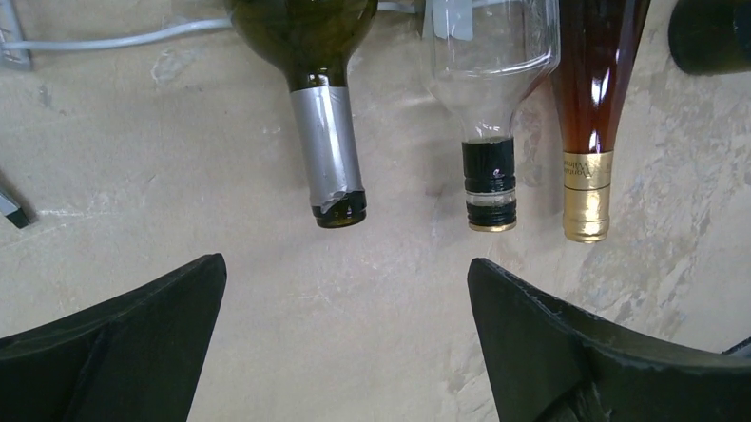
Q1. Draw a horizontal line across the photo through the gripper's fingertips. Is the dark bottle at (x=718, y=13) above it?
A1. Yes

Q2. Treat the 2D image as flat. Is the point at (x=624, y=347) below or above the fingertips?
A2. Below

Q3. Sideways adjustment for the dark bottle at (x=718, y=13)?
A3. Right by 264 mm

